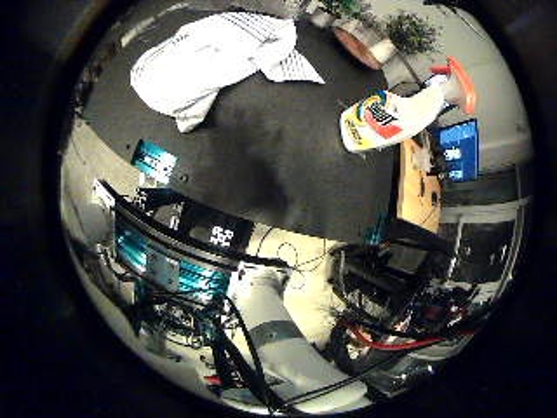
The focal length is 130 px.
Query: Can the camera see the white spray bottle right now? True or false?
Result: true
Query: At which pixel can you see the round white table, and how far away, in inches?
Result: I can't see the round white table here.
